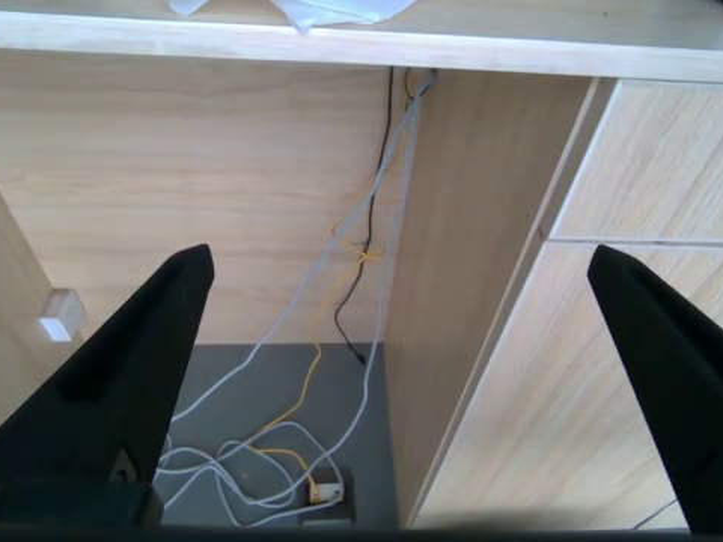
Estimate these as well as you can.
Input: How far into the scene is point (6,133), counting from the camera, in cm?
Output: 79.4 centimeters
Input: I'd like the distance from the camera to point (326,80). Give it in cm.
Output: 74.8 centimeters
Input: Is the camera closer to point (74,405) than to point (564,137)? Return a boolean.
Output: true
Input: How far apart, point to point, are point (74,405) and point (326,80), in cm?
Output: 73.6 centimeters
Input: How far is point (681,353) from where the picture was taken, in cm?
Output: 9.4 centimeters
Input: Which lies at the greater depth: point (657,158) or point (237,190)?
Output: point (237,190)
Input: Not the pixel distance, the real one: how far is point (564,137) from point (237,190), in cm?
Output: 64.7 centimeters
